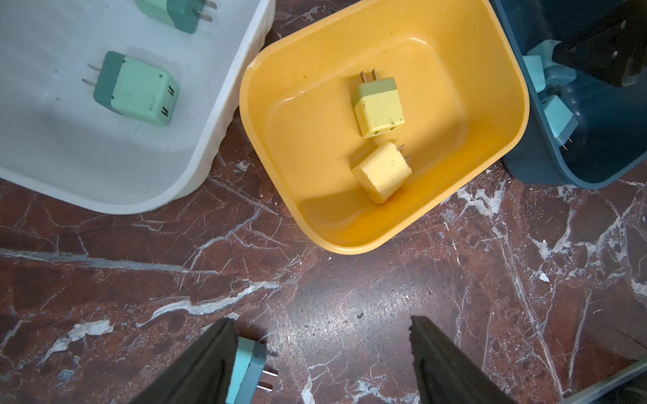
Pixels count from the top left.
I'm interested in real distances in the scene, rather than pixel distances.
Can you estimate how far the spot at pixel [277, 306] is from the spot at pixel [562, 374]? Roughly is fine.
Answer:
38 cm
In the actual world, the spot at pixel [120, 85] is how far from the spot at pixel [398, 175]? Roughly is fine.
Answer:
24 cm
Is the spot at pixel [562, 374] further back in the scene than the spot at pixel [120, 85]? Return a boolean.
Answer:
true
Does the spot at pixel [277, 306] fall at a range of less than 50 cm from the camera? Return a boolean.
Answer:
true
